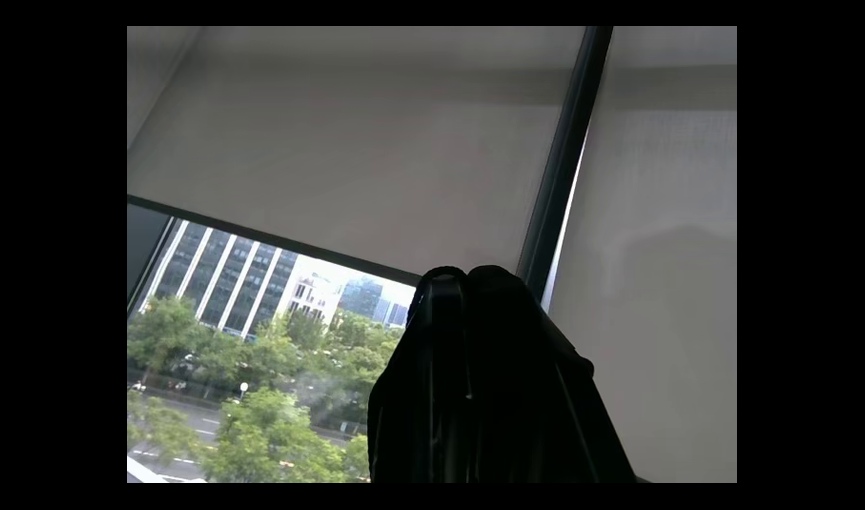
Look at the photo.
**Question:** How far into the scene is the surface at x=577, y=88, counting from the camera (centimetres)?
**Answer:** Looks like 65.1 centimetres.

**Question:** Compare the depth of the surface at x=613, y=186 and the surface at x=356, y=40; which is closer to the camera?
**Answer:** The surface at x=613, y=186.

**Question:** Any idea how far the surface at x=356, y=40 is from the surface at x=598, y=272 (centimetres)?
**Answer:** It's about 69.5 centimetres.

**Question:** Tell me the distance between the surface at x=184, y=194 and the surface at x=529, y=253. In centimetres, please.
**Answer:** Best guess: 76.2 centimetres.

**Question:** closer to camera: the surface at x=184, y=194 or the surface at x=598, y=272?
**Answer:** The surface at x=598, y=272 is closer to the camera.

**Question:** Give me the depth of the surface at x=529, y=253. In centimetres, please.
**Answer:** Looks like 60.4 centimetres.

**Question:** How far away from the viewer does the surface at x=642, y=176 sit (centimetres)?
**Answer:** The surface at x=642, y=176 sits about 58.6 centimetres away.

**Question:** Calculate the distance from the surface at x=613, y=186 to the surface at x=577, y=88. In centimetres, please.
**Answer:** About 19.3 centimetres, straight-line.

